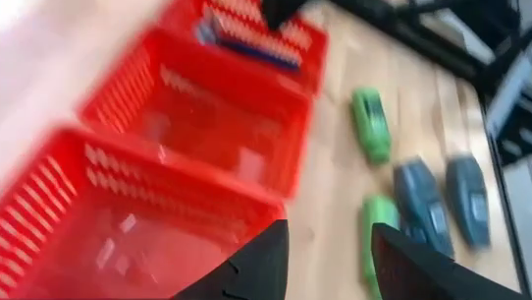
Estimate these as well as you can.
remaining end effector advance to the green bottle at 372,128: 0.270 metres
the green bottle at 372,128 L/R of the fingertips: right
